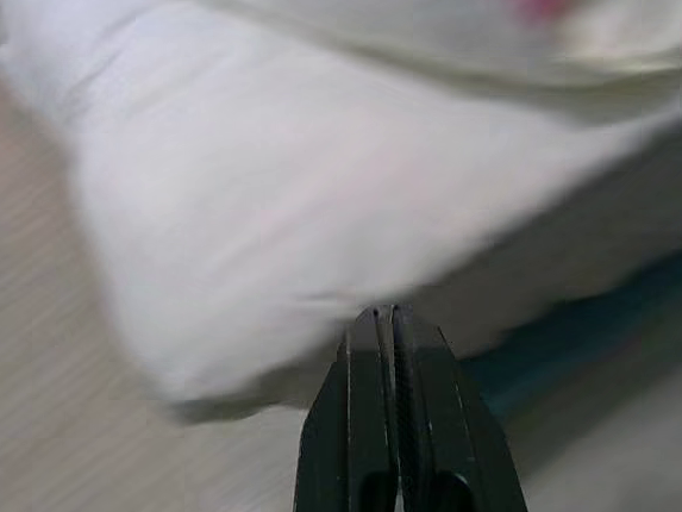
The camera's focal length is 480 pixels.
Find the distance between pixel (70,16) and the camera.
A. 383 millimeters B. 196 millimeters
A.
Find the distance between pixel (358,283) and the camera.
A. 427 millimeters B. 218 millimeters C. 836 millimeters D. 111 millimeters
B.
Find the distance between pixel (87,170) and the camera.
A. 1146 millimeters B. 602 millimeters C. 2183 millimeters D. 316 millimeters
D.
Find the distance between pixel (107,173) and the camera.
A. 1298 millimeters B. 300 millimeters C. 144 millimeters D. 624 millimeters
B.
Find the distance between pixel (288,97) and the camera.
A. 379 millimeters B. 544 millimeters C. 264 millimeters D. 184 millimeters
C.
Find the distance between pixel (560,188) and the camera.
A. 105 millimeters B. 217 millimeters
B.
